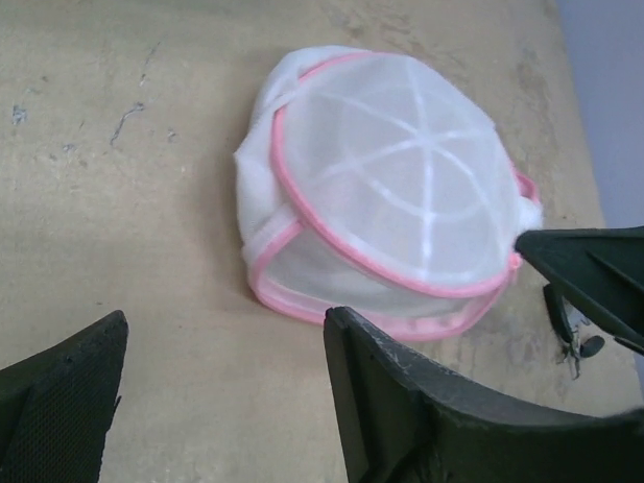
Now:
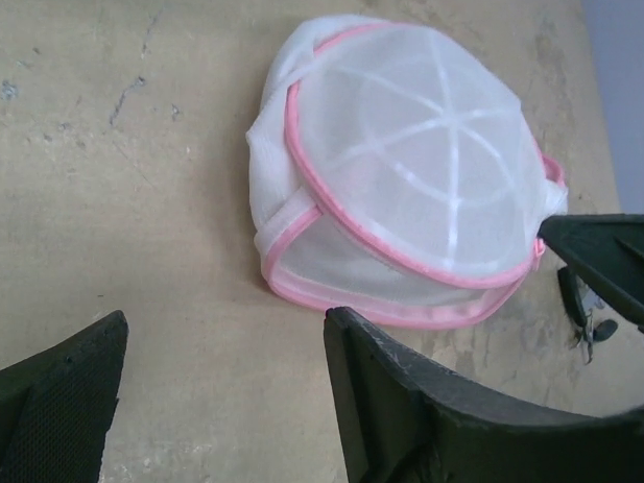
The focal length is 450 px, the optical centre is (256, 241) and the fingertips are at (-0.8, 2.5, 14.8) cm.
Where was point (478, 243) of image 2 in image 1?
[452, 255]
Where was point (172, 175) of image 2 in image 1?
[168, 192]
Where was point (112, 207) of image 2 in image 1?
[111, 221]
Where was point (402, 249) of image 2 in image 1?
[379, 260]
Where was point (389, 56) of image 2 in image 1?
[369, 83]
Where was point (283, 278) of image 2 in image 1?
[270, 289]
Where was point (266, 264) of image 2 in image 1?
[253, 275]
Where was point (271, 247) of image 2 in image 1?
[257, 259]
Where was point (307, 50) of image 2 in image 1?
[292, 78]
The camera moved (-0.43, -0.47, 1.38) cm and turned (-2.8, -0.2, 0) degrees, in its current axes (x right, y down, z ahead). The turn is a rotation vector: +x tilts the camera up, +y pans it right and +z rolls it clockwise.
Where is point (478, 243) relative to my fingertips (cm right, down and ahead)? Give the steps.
In image 1: (452, 255)
Lens distortion: small
Corrected for the turn = (452, 255) rotated by (2.8, 0.2, 0) degrees = (454, 233)
Shift in x = 454 - 478 = -24 px
Pixels from centre = 454 - 256 = 198 px
Depth = (focal length * move right - pixels from centre * move ahead) / shift = (450 * (-0.43) - 198 * 1.38) / (-24) = (-193.5 - 273.24) / (-24) = -466.74 / (-24) = 19.4 cm
Right of the camera = (x - centre x) * depth / focal length = (478 - 256) * 19.4 / 450 = 9.6 cm
Down from the camera = (y - centre y) * depth / focal length = (243 - 241) * 19.4 / 450 = 0.1 cm
Offset = (right, down, depth) - fingertips = (9.6, 0.1, 19.4) - (-0.8, 2.5, 14.8) = (10.4, -2.4, 4.6) cm
Between the fingers? no
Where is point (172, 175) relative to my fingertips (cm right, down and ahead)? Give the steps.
In image 1: (168, 192)
Lens distortion: small
Corrected for the turn = (168, 192) rotated by (2.8, 0.2, 0) degrees = (169, 170)
Shift in y = 170 - 175 = -5 px, too small to triangulate
Depth by eye: about 20.6 cm
Right of the camera = (x - centre x) * depth / focal length = (172 - 256) * 20.6 / 450 = -3.8 cm
Down from the camera = (y - centre y) * depth / focal length = (175 - 241) * 20.6 / 450 = -3.0 cm
Offset = (right, down, depth) - fingertips = (-3.8, -3.0, 20.6) - (-0.8, 2.5, 14.8) = (-3.0, -5.5, 5.8) cm
Between the fingers? no
